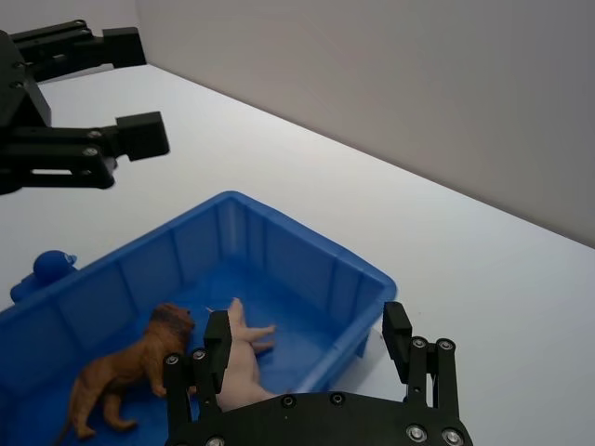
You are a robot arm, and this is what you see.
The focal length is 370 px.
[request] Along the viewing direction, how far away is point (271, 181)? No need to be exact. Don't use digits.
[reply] four hundred eighty-four millimetres
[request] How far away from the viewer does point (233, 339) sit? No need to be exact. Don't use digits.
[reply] two hundred sixty-nine millimetres
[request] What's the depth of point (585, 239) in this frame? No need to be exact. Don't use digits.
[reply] four hundred thirteen millimetres
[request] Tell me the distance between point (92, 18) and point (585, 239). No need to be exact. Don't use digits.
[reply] eight hundred sixty-three millimetres
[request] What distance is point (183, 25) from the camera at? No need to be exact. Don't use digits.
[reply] six hundred eighty-two millimetres
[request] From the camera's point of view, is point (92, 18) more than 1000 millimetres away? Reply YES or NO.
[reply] NO
